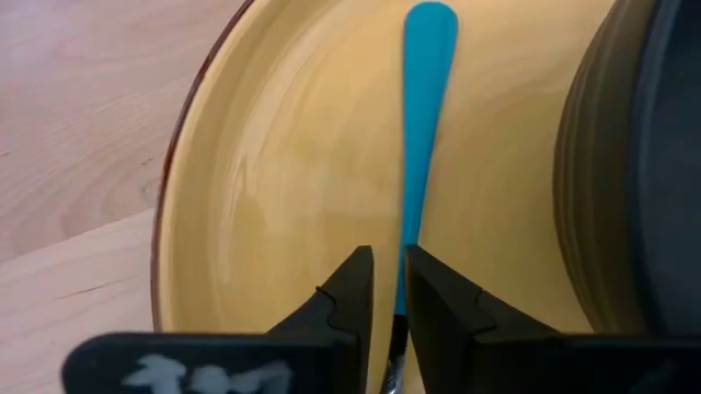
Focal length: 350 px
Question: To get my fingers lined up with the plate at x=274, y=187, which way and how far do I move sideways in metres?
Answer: 0.037 to the left

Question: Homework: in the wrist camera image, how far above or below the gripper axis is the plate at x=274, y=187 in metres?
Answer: 0.017 up

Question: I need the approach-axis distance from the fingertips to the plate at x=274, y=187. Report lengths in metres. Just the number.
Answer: 0.017

